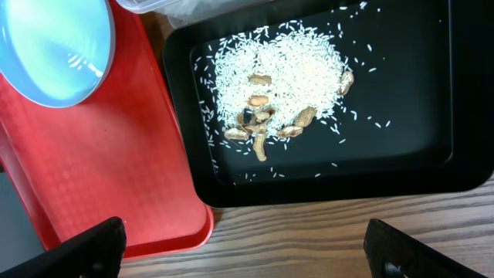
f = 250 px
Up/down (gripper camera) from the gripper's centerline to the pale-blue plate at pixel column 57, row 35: up
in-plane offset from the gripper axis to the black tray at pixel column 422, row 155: right: 6.9 inches / down: 1.8 inches
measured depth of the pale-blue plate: 12.2 inches
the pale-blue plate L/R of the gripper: left
